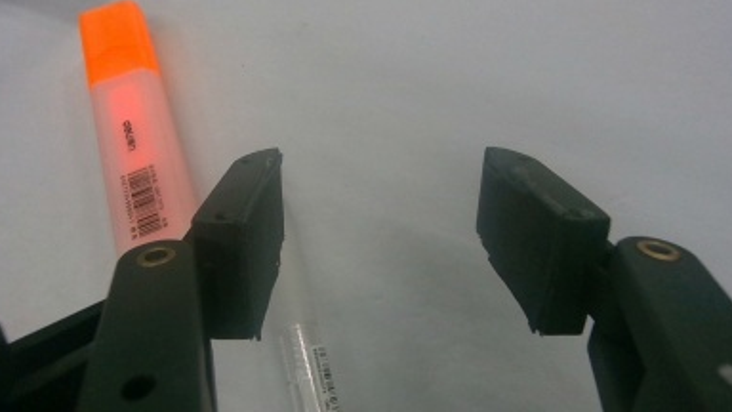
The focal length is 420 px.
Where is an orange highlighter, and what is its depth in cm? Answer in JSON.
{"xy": [149, 187], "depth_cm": 12.5}
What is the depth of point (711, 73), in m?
0.158
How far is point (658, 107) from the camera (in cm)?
15.1
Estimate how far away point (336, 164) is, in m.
0.145
